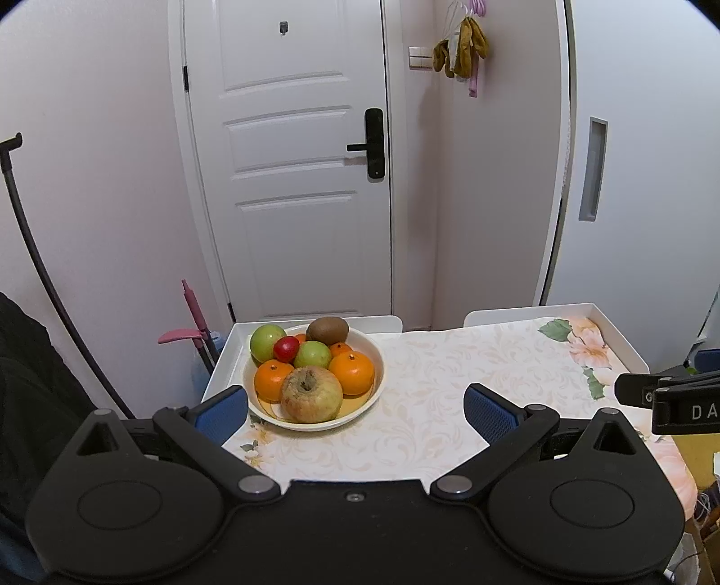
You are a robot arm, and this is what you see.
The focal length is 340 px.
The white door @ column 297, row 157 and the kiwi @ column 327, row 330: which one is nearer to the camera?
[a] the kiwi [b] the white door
a
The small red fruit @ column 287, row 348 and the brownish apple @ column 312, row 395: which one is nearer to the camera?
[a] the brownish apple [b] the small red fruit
a
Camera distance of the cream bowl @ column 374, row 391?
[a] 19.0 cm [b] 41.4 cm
b
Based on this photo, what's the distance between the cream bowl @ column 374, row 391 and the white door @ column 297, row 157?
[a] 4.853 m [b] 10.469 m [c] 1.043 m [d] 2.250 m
c
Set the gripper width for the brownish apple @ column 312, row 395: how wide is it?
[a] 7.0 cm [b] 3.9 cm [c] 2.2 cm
a
